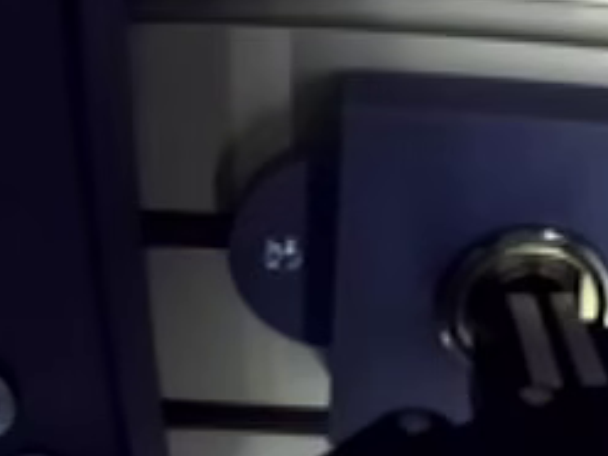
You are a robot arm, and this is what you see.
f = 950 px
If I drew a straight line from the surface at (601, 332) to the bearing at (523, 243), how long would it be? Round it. The direct distance between the surface at (601, 332) and the bearing at (523, 243) works out to 2 centimetres.
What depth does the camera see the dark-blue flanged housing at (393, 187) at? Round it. The estimated depth of the dark-blue flanged housing at (393, 187) from the camera is 17 centimetres.
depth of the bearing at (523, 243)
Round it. The bearing at (523, 243) appears at a camera distance of 17 centimetres.
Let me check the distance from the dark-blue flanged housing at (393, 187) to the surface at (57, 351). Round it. The distance from the dark-blue flanged housing at (393, 187) to the surface at (57, 351) is 9 centimetres.
